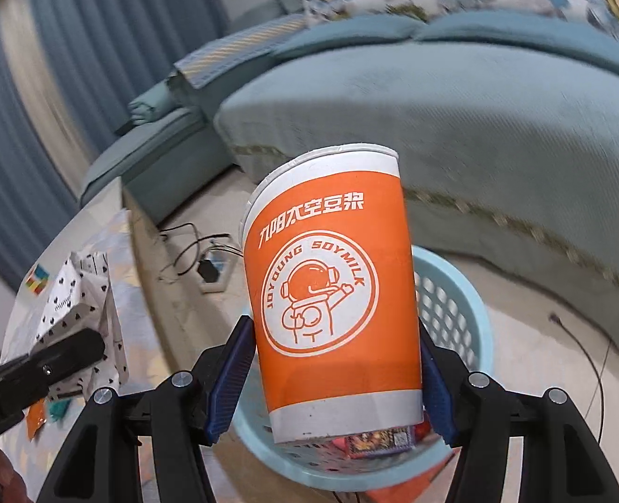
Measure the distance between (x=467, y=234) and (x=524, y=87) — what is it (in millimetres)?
326

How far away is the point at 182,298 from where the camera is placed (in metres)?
0.84

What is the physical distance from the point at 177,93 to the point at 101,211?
32.93 inches

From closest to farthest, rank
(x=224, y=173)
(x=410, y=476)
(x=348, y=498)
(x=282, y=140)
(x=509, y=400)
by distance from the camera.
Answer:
(x=509, y=400) < (x=410, y=476) < (x=348, y=498) < (x=282, y=140) < (x=224, y=173)

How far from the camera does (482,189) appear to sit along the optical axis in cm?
43.9

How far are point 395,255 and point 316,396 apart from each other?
5.4cm

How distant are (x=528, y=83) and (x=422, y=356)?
1.653ft

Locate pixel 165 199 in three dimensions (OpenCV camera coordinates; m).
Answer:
(-0.695, -0.247, 1.258)

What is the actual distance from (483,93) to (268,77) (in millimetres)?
769

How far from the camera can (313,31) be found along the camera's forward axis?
91.0 centimetres

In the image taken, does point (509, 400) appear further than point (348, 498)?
No

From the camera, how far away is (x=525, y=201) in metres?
0.38

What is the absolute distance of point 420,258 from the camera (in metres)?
0.29

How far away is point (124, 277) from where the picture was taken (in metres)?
0.36

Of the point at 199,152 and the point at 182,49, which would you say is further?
the point at 182,49

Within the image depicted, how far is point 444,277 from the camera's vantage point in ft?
0.90

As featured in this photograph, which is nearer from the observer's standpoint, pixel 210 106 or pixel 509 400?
pixel 509 400

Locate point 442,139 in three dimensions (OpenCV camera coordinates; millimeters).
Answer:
(222, -192, 428)

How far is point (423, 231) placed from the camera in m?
0.63

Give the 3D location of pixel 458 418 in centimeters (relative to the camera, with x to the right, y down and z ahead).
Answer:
(3.9, 4.5, 6.1)

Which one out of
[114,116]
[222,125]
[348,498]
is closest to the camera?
[348,498]

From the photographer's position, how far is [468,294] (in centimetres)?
24.6

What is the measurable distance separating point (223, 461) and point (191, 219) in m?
1.22
